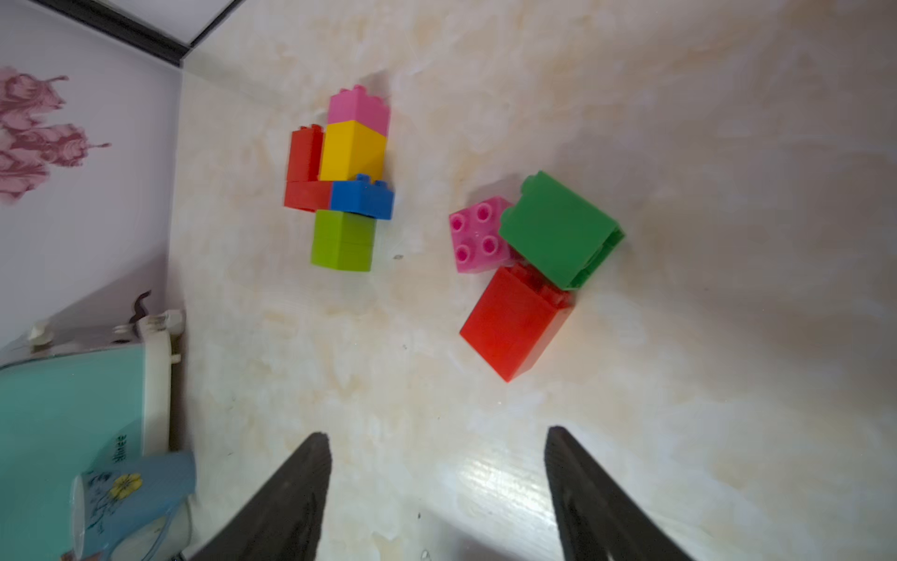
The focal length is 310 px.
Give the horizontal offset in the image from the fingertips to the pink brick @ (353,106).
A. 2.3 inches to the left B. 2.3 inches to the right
A
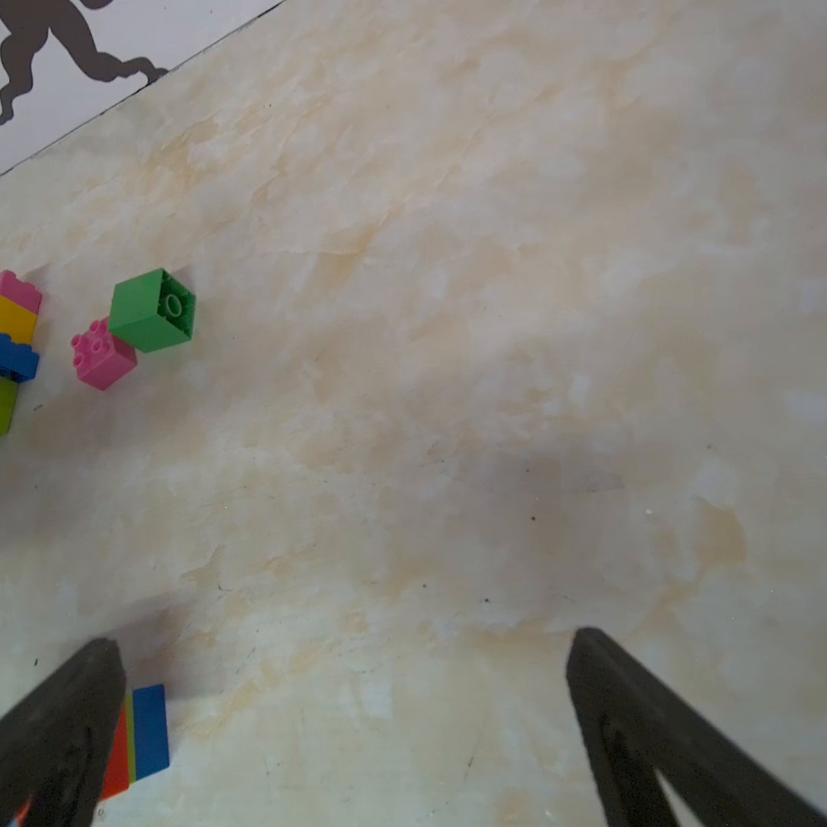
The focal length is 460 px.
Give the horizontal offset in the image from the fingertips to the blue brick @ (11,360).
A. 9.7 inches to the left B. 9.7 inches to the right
A
